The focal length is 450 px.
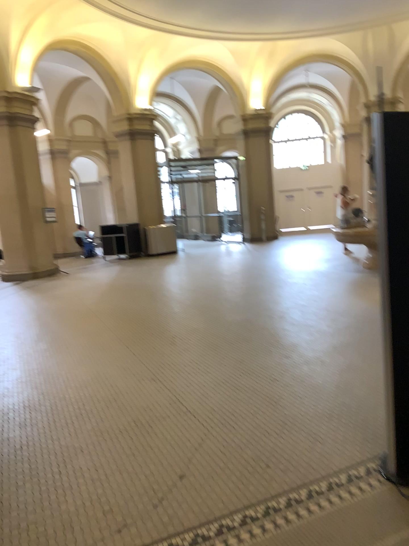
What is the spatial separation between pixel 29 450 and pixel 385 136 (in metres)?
2.78

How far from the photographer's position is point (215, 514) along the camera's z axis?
7.16 ft

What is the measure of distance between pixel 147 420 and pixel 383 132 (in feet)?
7.81

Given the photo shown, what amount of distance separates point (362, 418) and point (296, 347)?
60.6 inches

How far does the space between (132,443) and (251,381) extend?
1.23m

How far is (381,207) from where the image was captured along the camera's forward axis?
6.95 feet

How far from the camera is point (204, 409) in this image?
10.9 ft

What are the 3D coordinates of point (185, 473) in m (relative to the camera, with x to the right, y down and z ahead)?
(-0.11, 1.13, 2.53)

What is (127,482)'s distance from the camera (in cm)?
250

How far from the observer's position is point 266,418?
3115 mm

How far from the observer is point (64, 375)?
4.27 meters

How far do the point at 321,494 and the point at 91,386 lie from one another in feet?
7.58

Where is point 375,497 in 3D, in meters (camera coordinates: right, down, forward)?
(0.83, 1.10, 2.21)

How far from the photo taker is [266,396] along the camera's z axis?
3.46 metres

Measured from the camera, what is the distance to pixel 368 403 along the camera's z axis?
3215 mm

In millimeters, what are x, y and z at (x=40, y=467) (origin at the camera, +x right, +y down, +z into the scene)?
(-988, 1171, 2721)

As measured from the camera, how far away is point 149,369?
14.0ft
